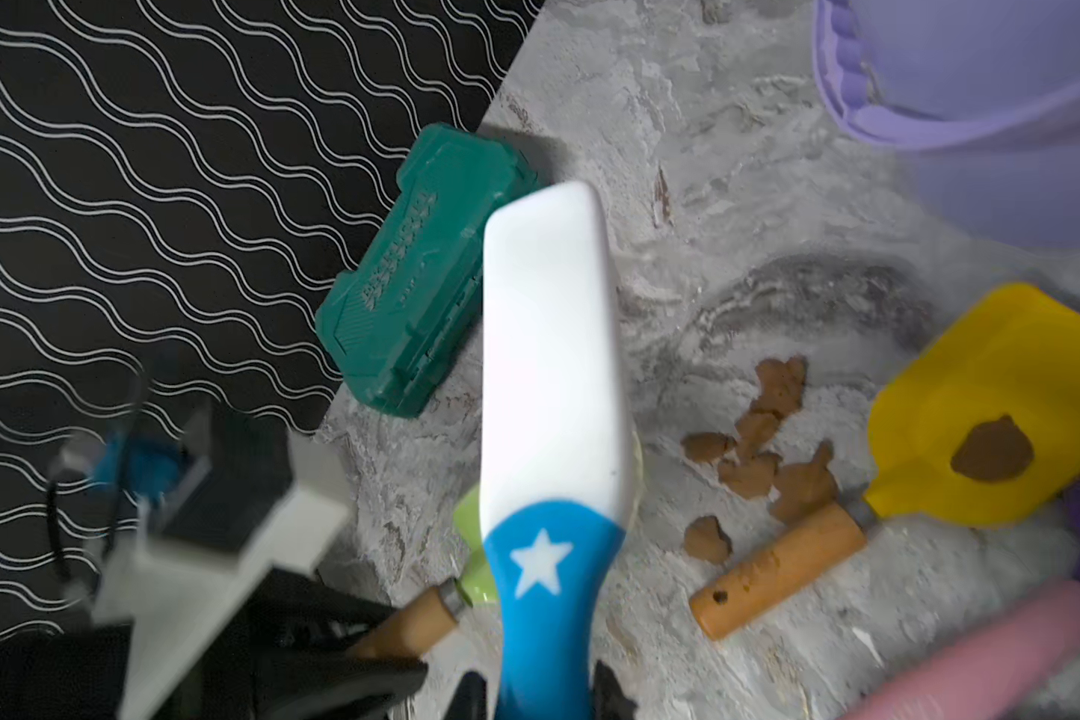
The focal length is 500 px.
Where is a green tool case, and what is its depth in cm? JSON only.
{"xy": [424, 288], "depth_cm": 42.4}
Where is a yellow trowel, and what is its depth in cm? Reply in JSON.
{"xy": [1022, 382], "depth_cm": 20.3}
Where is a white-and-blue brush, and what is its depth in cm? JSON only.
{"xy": [551, 367], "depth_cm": 11.2}
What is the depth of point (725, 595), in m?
0.229
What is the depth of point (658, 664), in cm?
26.7
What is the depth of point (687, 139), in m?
0.366
